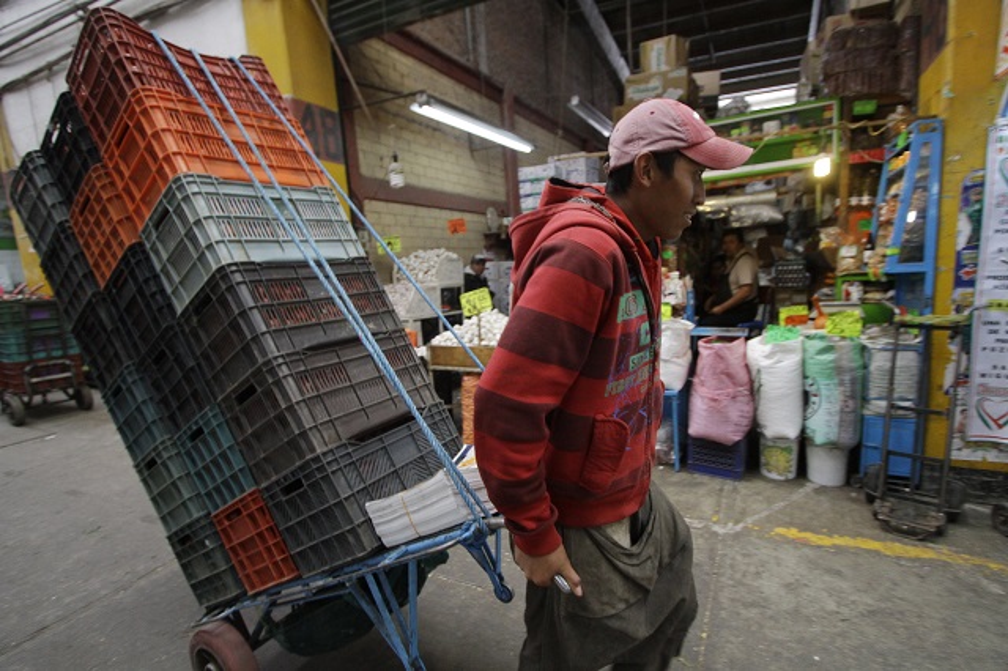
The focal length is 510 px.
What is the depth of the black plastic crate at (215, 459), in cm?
187.1
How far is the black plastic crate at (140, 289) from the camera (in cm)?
192.4
